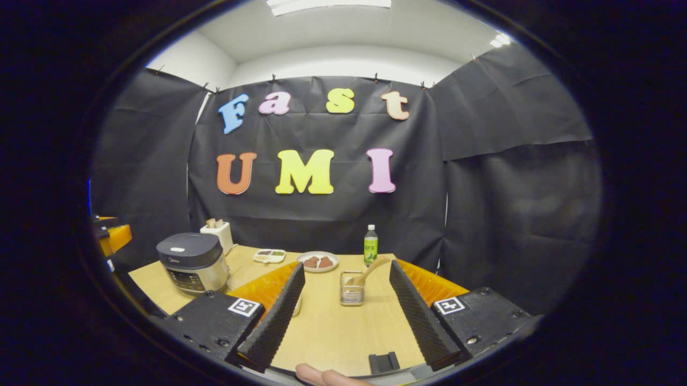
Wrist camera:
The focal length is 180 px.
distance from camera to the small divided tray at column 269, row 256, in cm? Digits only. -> 77.0
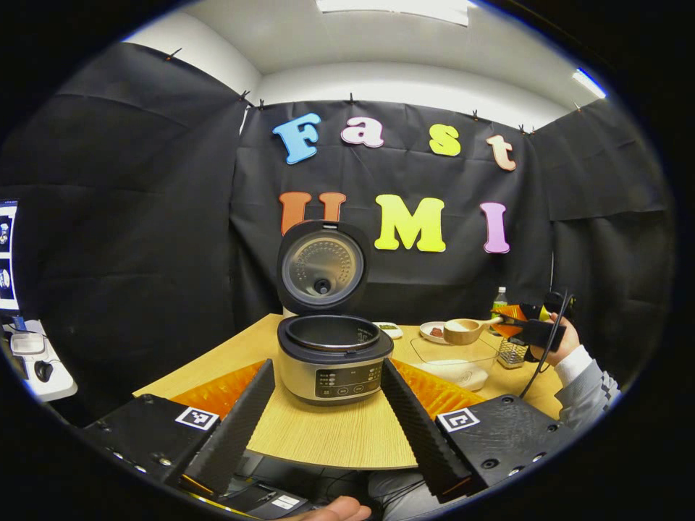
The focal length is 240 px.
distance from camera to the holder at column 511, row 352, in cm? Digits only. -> 47.5
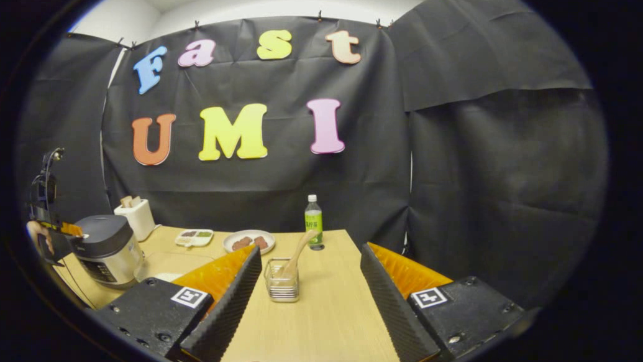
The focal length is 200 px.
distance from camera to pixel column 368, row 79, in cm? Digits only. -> 90.3
